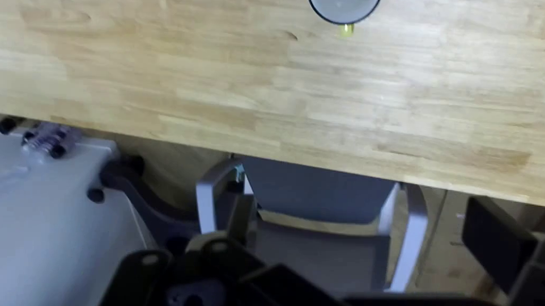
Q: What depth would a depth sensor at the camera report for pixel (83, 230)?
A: Around 177.0 centimetres
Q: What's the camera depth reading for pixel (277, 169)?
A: Around 115.1 centimetres
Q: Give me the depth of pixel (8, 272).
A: Around 138.0 centimetres
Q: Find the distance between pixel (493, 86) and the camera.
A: Around 61.4 centimetres
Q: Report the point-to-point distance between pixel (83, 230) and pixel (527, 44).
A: Around 178.7 centimetres
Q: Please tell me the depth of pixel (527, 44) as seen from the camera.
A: Around 56.2 centimetres
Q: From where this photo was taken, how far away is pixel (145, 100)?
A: Around 80.7 centimetres
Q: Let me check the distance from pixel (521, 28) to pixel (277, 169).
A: Around 73.0 centimetres
